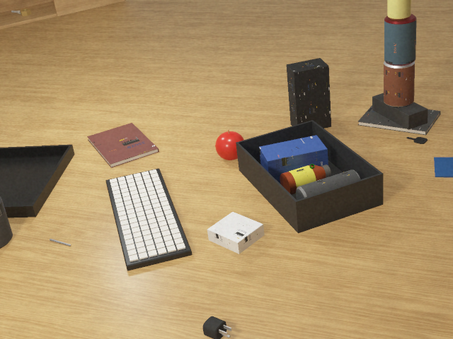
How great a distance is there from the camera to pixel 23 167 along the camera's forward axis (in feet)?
5.983

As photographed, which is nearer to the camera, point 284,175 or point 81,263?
point 81,263

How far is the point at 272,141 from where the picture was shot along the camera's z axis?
169.3cm

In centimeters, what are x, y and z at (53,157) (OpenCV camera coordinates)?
(-44.5, -3.2, 185.7)

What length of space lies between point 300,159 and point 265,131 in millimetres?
285

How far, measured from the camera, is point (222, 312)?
126.8 centimetres

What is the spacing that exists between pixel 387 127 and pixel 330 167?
231mm

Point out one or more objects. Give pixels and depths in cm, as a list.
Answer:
- book [122,145]: 185.6 cm
- box [309,92]: 177.9 cm

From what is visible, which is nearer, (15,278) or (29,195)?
(15,278)

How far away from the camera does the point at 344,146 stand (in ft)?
5.215

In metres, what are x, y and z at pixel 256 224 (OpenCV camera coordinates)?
(0.060, 0.110, 1.445)

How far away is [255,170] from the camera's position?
1.589 metres

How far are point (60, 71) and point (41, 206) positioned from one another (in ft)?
2.859

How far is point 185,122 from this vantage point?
1957 mm

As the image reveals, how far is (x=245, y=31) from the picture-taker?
2551mm

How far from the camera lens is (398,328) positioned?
3.894 ft

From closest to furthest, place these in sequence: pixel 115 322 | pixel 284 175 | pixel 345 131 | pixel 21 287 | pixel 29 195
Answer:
pixel 115 322
pixel 21 287
pixel 284 175
pixel 29 195
pixel 345 131

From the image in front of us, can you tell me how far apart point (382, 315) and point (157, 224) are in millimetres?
519
